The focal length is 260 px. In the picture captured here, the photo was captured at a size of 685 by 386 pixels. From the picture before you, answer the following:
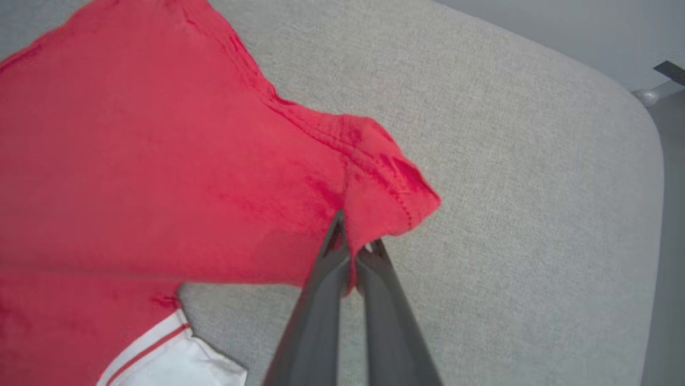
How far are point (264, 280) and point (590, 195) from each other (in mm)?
281

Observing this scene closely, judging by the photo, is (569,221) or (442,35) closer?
(569,221)

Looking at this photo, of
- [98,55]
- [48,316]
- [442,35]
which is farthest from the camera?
[442,35]

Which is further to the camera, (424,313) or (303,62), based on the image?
(303,62)

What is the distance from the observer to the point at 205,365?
0.175 metres

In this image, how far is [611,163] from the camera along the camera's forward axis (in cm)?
23.3

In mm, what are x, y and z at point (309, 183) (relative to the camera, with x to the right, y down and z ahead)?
(-23, -6, 195)

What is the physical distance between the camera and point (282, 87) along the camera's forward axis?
212 millimetres

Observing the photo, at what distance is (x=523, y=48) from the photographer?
0.835 feet

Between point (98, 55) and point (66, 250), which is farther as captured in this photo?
point (98, 55)

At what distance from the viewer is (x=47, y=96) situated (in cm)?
19.3

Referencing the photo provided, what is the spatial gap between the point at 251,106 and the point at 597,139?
1.020ft

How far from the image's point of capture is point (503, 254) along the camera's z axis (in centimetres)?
20.3

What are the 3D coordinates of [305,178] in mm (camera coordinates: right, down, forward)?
(-26, -10, 195)

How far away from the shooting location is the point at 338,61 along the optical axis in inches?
8.80

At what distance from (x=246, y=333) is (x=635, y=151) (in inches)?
15.06

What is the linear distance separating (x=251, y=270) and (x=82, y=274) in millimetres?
117

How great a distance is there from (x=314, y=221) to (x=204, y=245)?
0.257 ft

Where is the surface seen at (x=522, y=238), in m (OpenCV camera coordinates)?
(0.145, 0.037, 0.207)

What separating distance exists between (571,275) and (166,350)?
31.0 cm

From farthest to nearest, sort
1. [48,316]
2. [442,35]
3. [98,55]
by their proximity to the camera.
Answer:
1. [442,35]
2. [98,55]
3. [48,316]

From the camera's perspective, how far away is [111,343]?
16.9 cm

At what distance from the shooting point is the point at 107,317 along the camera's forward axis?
0.171 meters
